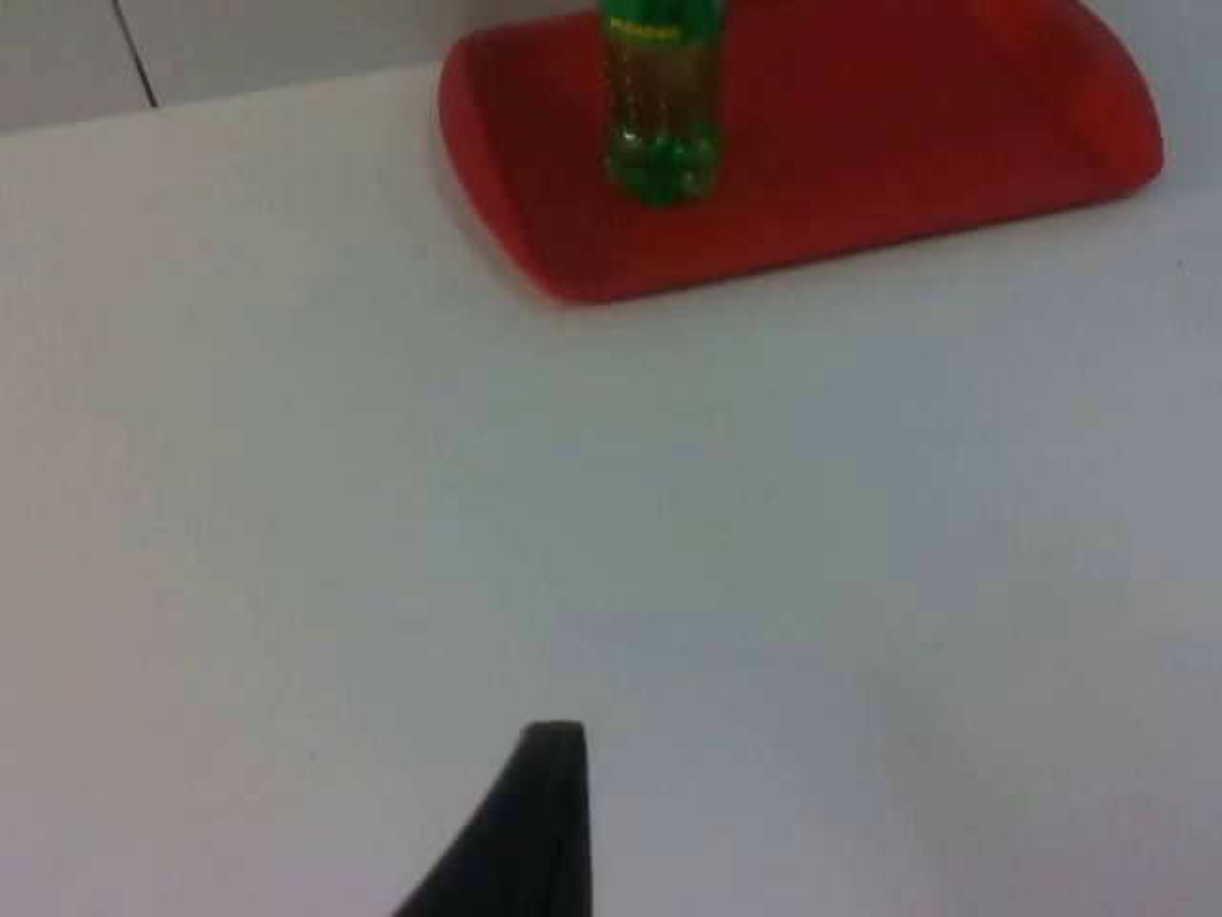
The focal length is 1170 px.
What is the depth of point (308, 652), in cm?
46.0
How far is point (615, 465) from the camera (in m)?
0.517
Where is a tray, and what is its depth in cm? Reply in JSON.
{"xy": [858, 180], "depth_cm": 63.6}
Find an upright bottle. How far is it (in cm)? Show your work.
Location: (663, 115)
Endpoints: (606, 104), (718, 104)
Span in the image = 718 - 606 = 112 px
True span: about 5.7 cm
Distance from the camera = focal length * true span / span in the image = 1170 * 5.7 / 112 = 59.5 cm
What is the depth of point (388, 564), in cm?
48.6
